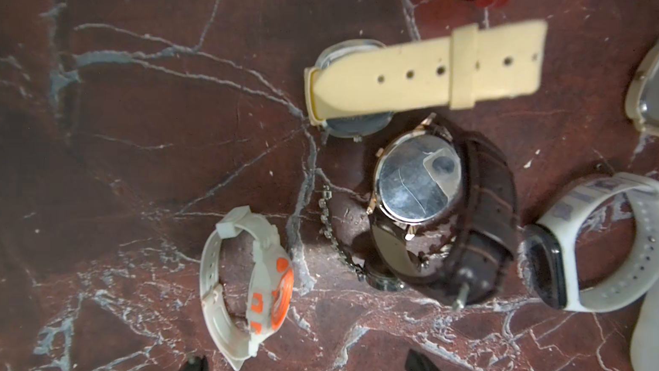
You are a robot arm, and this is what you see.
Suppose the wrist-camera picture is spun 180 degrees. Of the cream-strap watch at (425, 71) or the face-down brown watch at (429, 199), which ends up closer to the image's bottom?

The cream-strap watch.

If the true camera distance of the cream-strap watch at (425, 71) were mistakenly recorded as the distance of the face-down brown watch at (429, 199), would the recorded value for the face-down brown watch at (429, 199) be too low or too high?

Too low.

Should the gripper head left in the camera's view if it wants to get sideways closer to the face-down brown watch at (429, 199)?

No.

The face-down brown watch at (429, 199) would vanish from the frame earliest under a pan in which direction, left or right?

Left.

